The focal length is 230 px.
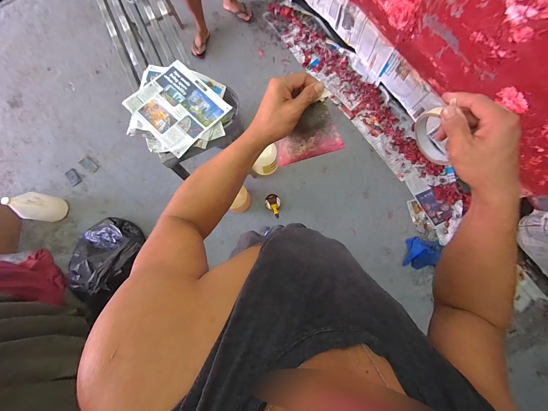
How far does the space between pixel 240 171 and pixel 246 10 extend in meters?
1.88

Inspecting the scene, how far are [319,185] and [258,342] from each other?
4.358ft

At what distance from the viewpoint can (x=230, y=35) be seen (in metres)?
1.71

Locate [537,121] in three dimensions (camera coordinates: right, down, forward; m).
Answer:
(1.073, -0.340, 0.941)

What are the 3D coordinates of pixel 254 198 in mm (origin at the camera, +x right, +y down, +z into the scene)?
(-125, -46, 1495)

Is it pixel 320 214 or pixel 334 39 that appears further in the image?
pixel 334 39

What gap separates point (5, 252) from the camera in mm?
1416

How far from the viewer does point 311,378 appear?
17.5cm

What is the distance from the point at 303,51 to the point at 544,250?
1.91 m

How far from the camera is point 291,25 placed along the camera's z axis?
1.72 m

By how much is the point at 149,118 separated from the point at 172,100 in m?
0.11

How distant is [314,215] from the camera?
1.46 m

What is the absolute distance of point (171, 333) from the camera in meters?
0.18

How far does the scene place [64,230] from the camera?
1478mm

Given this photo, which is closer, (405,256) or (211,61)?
(405,256)

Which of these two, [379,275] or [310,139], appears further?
[379,275]

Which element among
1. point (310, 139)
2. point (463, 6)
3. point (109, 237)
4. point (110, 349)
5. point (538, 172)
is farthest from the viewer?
point (109, 237)

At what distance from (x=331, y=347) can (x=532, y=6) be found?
1240 mm

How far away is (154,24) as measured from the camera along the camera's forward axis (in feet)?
3.13

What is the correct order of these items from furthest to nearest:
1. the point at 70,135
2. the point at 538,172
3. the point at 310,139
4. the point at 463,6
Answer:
the point at 70,135, the point at 538,172, the point at 463,6, the point at 310,139

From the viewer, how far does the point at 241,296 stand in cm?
20.9

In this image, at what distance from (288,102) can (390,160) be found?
55.29 inches

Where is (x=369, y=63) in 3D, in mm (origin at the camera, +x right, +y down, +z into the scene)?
(616, -914, 1489)
